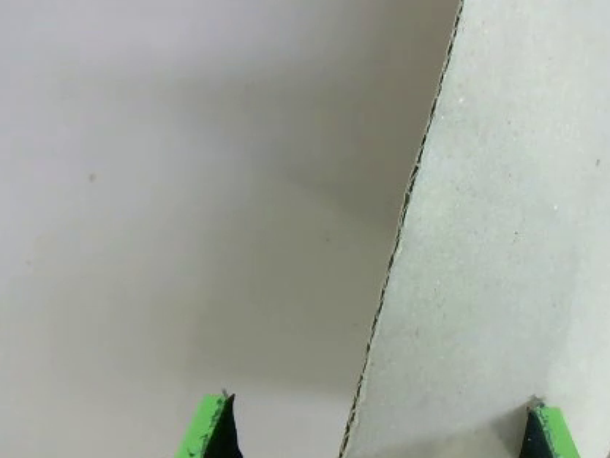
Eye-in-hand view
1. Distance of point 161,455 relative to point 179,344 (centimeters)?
About 6.8 cm
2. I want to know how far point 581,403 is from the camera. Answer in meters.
About 0.145 m
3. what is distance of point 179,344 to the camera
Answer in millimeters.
About 264 mm
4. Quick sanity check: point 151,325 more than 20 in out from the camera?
Nope
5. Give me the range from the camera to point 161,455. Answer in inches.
About 10.6 in
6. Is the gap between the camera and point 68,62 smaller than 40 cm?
Yep
